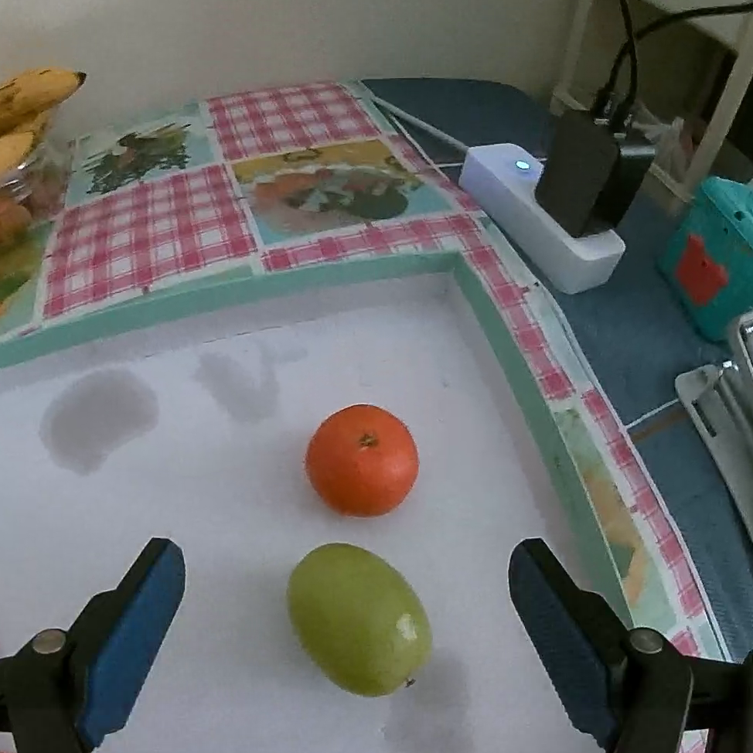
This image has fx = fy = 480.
[request] How wide does the tangerine measure, in centimetres? Tell me briefly.
[reply] Close to 3.8 cm.
[request] how far apart the white tray @ (191,474) and the teal box @ (731,258)
I need it in centimetres. Tell me briefly.
[reply] Looks like 30.5 cm.
[request] Which lies at a shorter distance from the camera: the white power strip or the white tray? Answer in a sentence.
[reply] The white tray is closer.
